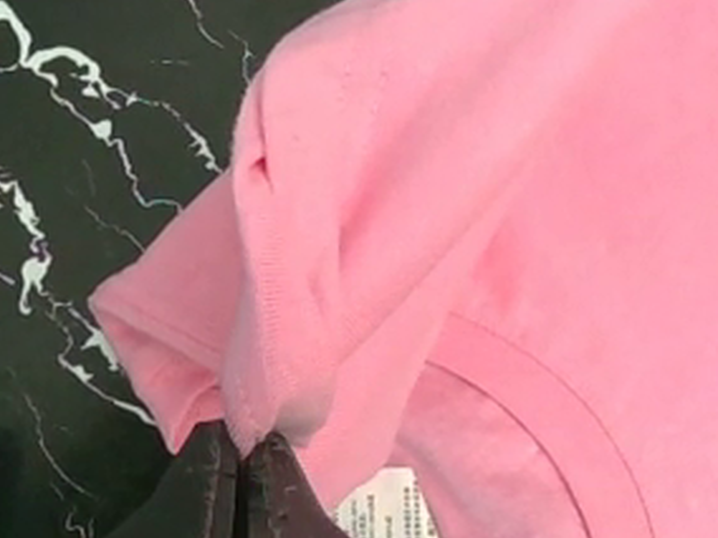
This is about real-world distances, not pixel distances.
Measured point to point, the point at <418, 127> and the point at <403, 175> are 11 millimetres apart.
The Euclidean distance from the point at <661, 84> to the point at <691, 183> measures 34 millimetres.
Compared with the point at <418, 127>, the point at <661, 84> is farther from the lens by 139 millimetres.
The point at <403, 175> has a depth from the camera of 189 millimetres.
